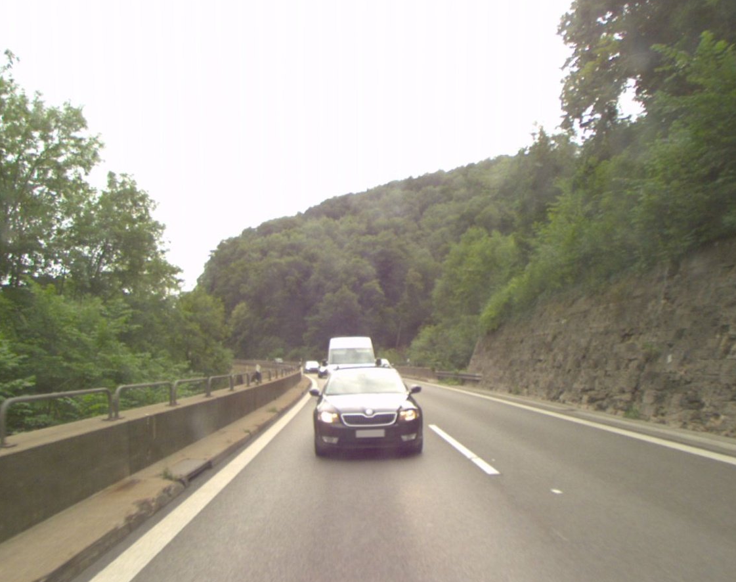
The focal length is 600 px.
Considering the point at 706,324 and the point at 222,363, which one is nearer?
the point at 706,324

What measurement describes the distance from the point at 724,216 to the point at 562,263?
930cm

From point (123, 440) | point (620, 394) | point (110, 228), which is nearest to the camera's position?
point (123, 440)

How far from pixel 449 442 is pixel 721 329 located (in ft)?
19.0

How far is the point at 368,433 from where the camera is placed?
8829 mm

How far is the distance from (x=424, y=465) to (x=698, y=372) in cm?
657

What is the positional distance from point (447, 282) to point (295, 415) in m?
56.2

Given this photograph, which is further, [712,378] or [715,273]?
[715,273]

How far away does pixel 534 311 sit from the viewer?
2508 cm

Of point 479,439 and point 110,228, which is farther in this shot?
point 110,228

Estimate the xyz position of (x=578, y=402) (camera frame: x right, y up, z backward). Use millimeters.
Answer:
(6049, -3251, -17174)

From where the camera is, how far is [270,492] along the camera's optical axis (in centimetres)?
747

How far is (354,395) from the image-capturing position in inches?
497

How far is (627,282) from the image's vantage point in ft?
56.1

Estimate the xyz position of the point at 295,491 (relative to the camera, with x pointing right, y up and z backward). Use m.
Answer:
(-0.95, -2.60, -7.42)

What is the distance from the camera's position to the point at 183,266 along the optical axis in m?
39.8

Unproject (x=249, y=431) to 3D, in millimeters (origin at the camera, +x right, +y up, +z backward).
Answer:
(-2659, -3167, -13023)

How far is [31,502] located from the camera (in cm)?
482

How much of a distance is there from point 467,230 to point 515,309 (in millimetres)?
44079

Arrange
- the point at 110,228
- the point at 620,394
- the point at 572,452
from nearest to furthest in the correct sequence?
the point at 572,452
the point at 620,394
the point at 110,228

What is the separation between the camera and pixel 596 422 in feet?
45.5

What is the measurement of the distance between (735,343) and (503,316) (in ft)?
60.1

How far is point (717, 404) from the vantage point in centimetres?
1100
